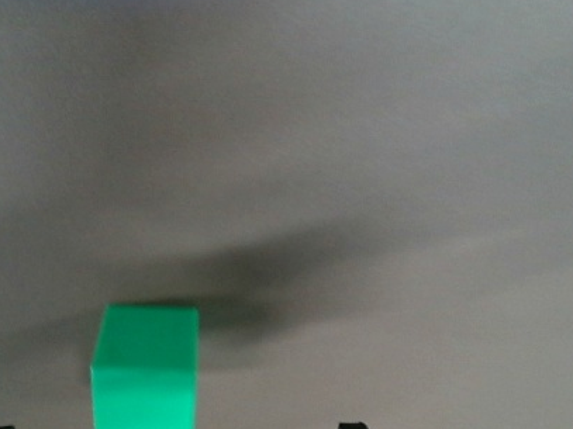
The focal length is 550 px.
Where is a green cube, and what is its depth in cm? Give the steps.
Location: (147, 350)
Opposite edges: (91, 372), (196, 376)
Size in pixels = sqrt((196 - 91)**2 + (376 - 372)**2) = 105 px
Real size ~ 3.6 cm
Distance = focal length * real size / size in pixels = 550 * 3.6 / 105 = 18.9 cm
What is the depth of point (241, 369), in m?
0.234
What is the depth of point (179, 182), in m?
0.189
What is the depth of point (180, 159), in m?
0.185
